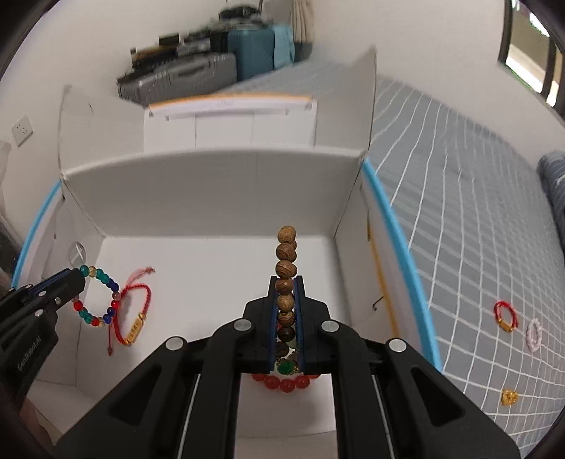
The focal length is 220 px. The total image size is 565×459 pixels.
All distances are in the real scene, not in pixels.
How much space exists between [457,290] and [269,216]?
27.4 centimetres

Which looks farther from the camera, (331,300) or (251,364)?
(331,300)

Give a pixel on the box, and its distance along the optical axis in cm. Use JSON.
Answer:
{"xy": [211, 190], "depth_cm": 19.5}

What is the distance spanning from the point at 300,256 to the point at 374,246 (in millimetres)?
107

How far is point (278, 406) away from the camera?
14.7cm

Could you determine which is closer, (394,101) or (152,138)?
(152,138)

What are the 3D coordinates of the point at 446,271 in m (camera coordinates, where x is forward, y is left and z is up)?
(0.246, -0.223, -0.058)

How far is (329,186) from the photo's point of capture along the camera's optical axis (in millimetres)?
200

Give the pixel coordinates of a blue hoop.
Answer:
(395, 227)

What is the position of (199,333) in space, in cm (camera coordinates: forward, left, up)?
(18.3, 8.8, -10.1)

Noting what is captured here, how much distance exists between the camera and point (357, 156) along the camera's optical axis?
0.175m

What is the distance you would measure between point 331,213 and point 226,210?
4.37 inches

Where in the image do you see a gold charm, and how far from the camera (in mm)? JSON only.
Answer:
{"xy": [135, 332], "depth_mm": 166}

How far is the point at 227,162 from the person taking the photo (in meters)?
0.172

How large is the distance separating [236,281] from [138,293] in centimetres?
11.9

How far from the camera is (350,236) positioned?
8.20 inches

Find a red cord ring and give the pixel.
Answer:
[507, 314]

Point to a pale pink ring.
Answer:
[534, 334]

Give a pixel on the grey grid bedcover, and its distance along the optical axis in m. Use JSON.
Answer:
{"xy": [459, 211], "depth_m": 0.340}

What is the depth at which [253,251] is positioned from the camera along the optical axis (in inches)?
9.65

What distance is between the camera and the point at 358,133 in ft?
0.612

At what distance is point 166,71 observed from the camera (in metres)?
0.486

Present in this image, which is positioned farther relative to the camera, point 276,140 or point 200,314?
point 276,140
